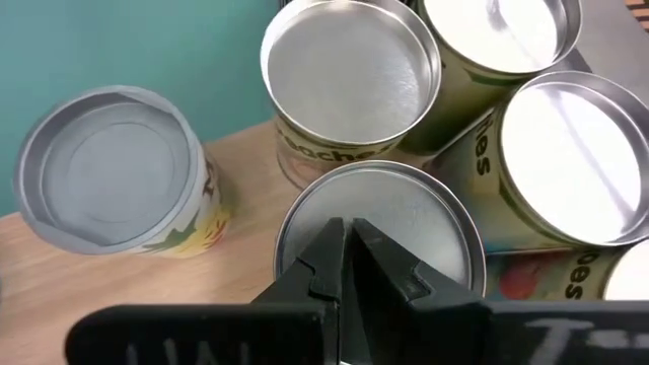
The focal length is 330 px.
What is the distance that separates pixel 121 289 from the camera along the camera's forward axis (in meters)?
0.187

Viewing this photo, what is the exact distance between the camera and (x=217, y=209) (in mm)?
155

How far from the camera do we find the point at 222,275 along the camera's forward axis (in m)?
0.193

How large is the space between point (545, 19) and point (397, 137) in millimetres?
82

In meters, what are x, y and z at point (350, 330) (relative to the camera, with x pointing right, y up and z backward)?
(0.008, -0.041, -0.092)

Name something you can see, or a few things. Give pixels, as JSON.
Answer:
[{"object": "cans", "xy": [373, 217]}]

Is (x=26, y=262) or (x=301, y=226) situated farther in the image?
(x=26, y=262)

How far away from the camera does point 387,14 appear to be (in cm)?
12.4

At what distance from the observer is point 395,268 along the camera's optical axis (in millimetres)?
71

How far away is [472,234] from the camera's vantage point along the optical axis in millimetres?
112

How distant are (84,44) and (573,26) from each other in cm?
32.0

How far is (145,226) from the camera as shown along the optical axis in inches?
4.57

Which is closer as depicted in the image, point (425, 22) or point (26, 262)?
point (425, 22)

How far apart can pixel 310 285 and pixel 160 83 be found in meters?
0.250

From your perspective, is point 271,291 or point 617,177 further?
point 617,177

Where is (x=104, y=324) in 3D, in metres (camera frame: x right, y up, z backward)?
(-0.022, -0.015, -0.034)

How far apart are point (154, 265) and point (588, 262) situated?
207mm

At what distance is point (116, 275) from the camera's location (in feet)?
0.618
